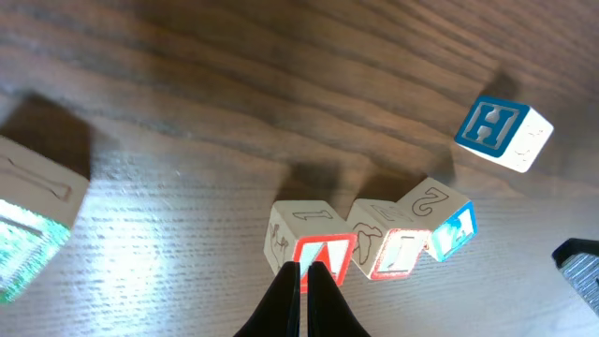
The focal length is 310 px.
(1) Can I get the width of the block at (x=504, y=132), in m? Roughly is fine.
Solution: about 0.04m
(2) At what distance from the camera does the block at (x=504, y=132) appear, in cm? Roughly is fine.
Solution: about 16cm
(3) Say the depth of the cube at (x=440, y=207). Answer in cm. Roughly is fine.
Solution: about 16cm
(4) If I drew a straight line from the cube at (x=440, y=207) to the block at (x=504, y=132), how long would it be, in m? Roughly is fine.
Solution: about 0.05m
